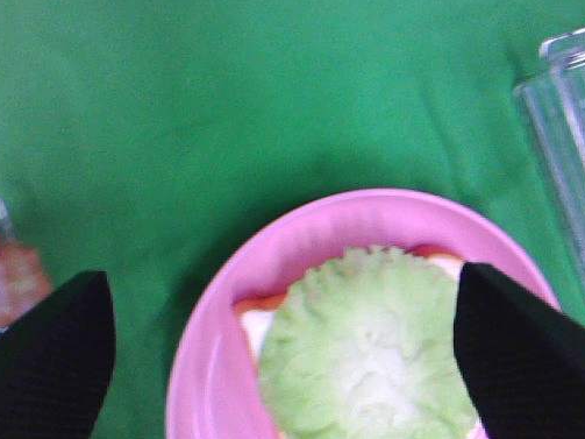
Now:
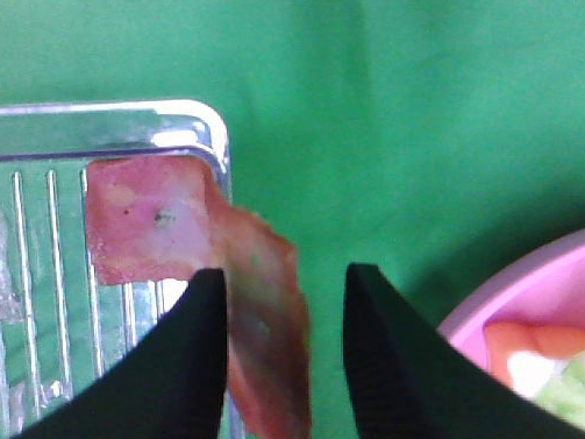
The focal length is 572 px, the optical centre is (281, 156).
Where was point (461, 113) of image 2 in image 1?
[182, 169]
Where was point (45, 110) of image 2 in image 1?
out of view
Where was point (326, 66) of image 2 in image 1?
[83, 156]
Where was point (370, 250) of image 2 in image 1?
[141, 274]
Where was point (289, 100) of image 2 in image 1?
[61, 183]
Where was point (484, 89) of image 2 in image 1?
[194, 151]
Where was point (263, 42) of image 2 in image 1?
[34, 148]
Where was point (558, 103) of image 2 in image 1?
[242, 151]
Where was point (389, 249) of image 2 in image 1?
[153, 270]
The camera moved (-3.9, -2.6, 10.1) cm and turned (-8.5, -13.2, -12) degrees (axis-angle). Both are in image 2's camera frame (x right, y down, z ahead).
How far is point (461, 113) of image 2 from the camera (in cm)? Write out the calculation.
Match in image 1: (182, 169)
Lens distortion: small
Corrected for the turn = (182, 169) rotated by (8.5, 13.2, 12) degrees = (322, 77)
Parallax in x = 322 - 461 = -139 px
Pixels from centre = 322 - 281 = 41 px
Depth = (focal length * move right - pixels from centre * move ahead) / parallax = (572 * (-3.9) - 41 * 10.1) / (-139) = (-2230.8 - 414.1) / (-139) = -2644.9 / (-139) = 19.0 cm
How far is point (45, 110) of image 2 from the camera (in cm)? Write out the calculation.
Match in image 1: out of view, so can't triangulate
Estimated depth: about 19.0 cm
